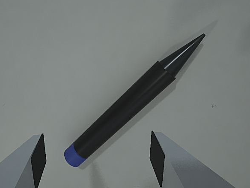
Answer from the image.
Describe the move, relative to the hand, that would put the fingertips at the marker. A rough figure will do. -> Right 23 millimetres / up 6 millimetres / forward 42 millimetres.
